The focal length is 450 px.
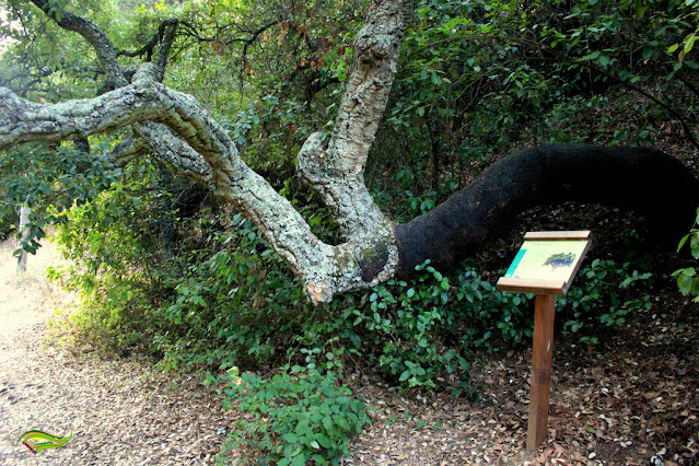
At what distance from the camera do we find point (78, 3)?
187 inches

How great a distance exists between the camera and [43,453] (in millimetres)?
3303

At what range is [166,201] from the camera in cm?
567

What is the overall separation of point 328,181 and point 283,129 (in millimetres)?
1290

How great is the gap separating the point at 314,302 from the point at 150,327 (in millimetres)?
2656

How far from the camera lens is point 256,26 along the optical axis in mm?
5309

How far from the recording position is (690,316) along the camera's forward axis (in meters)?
3.15

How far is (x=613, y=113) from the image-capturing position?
5223 millimetres

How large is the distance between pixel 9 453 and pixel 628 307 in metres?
4.73

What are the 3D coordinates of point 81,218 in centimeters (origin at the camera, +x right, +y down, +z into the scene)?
(-306, -17, 513)

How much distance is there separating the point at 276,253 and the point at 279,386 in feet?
3.67

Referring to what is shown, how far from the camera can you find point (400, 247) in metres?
3.47

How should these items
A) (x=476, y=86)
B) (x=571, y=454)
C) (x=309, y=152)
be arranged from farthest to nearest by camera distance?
1. (x=476, y=86)
2. (x=309, y=152)
3. (x=571, y=454)

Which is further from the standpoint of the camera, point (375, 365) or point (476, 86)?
point (476, 86)

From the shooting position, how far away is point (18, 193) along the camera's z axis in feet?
9.27

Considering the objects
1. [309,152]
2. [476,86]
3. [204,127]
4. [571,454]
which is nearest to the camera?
[571,454]

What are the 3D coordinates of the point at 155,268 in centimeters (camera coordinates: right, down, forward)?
(-229, 42, 531)

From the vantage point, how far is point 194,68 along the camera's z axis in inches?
255

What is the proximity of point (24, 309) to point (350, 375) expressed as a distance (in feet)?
19.0

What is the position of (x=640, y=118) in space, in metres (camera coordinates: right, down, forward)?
(2.90, -1.14, 4.48)

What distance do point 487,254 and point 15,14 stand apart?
498 cm

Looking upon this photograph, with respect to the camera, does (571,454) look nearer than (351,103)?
Yes

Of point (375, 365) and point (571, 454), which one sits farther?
point (375, 365)
